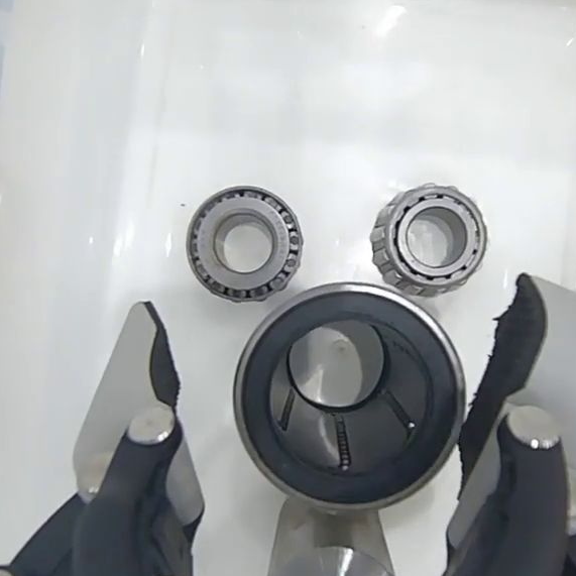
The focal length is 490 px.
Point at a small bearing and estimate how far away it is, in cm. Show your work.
Location: (241, 238)
Endpoints: (187, 244), (302, 244)
Span in pixels = 302 − 187 = 115 px
Real span ≈ 3.8 cm
Depth = focal length × real span ÷ span in pixels = 490 × 3.8 ÷ 115 = 16.2 cm
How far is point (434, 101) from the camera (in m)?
0.171
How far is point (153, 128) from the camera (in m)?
0.173
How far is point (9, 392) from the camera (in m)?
0.176
